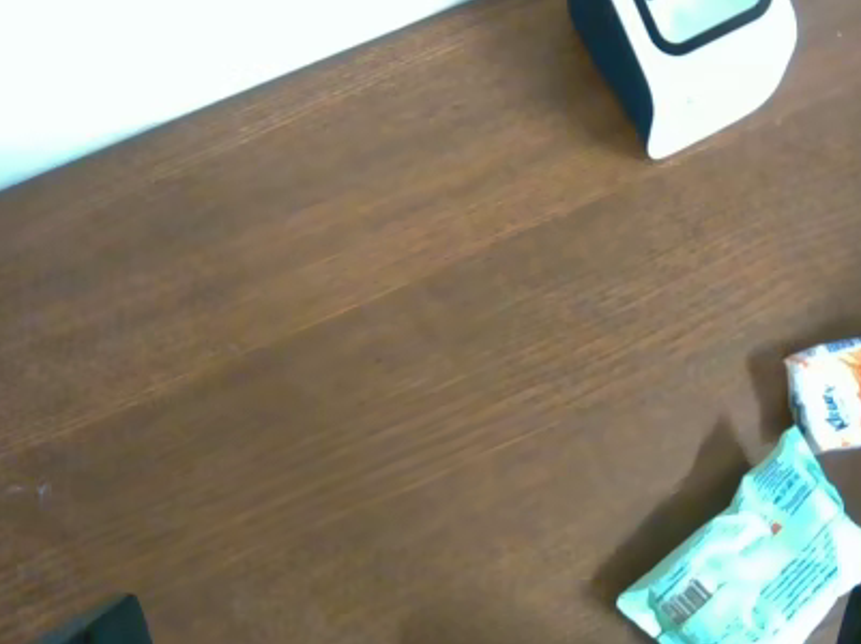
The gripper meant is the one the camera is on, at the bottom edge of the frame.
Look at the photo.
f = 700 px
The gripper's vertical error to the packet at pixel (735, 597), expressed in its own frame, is 17.1 cm down.
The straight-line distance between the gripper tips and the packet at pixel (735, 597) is 27.9 cm.
